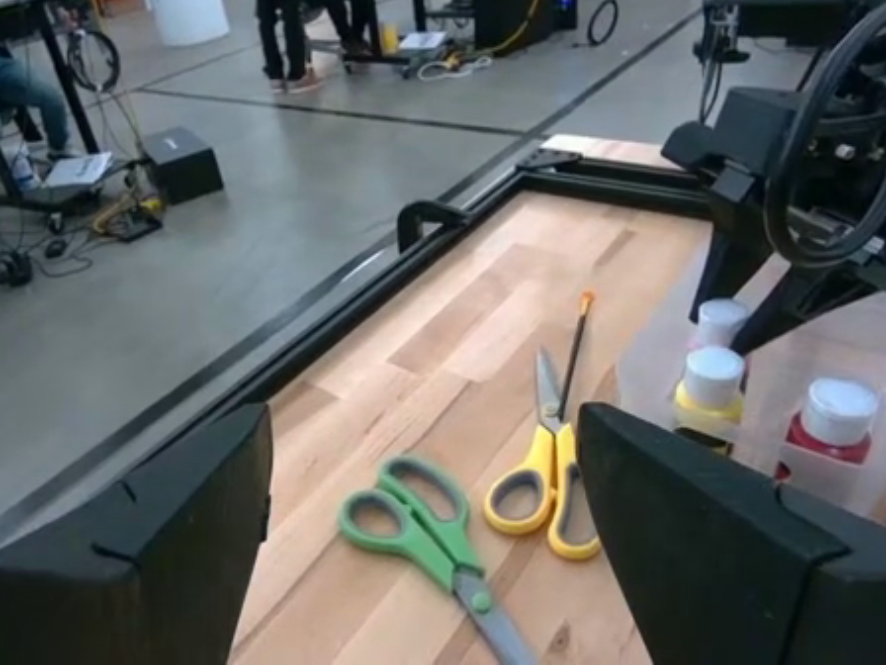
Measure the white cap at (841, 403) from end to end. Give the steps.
Actual size ~ 3.3 cm
Edges: (828, 444), (849, 380)
Apparent size = sqrt((849 - 828)**2 + (444 - 380)**2) = 67 px
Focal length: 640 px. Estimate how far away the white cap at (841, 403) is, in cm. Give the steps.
Depth = focal length * actual size / apparent size = 640 * 3.3 / 67 = 31.5 cm
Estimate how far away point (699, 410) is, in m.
0.34
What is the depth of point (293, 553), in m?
0.40
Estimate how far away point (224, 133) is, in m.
4.20
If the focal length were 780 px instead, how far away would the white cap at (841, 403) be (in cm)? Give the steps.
Depth = focal length * actual size / apparent size = 780 * 3.3 / 67 = 38.4 cm
